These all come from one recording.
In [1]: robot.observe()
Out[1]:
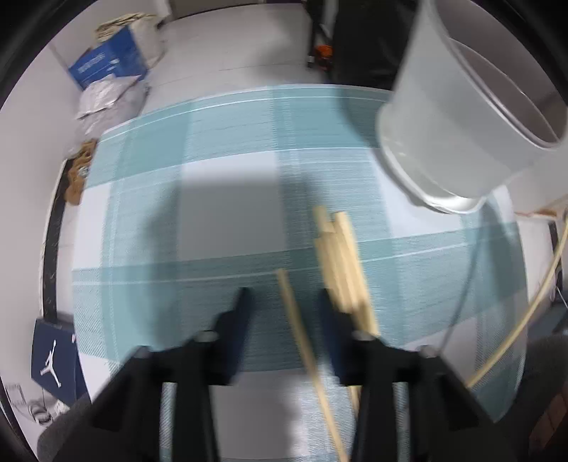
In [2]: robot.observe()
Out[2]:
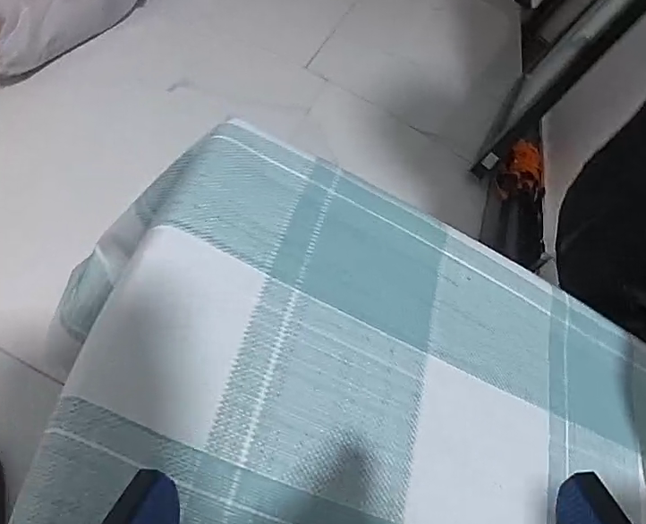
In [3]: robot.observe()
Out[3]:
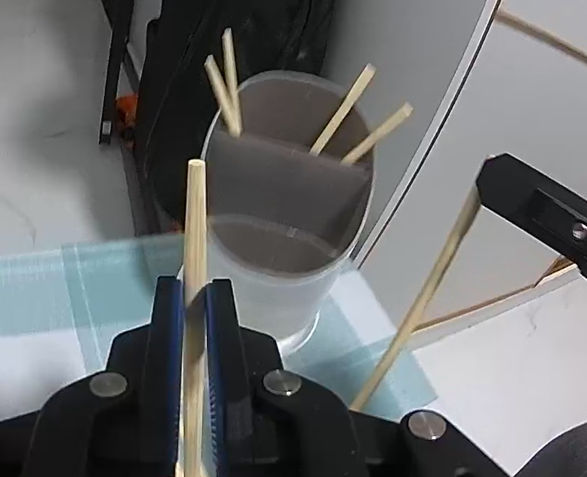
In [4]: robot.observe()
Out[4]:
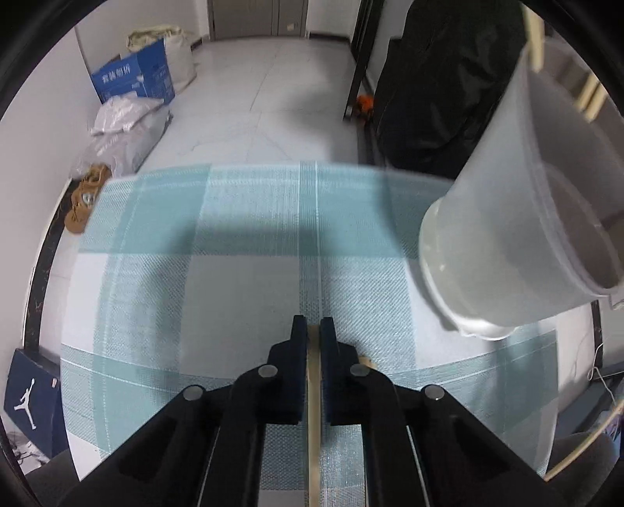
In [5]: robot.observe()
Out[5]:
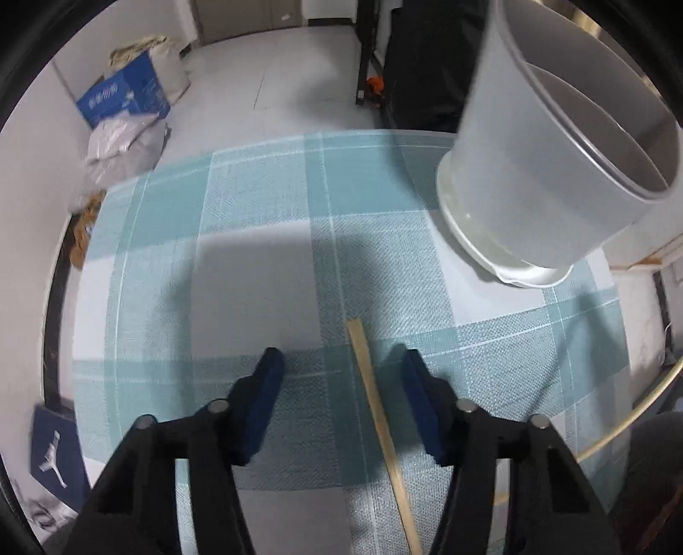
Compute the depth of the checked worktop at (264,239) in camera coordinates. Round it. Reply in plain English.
The camera is 15 cm from the checked worktop at (264,239).
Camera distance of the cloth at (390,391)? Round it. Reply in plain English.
12 cm.
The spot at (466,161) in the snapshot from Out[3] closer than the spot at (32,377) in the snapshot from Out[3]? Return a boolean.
false
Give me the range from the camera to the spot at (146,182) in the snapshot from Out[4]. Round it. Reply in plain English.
That's 16 cm.
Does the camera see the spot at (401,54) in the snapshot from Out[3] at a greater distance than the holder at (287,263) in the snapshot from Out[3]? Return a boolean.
true
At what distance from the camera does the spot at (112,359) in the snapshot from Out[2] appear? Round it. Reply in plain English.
Approximately 16 cm.
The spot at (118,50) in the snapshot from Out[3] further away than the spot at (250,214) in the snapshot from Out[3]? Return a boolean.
true
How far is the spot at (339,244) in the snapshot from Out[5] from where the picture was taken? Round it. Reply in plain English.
That's 15 cm.
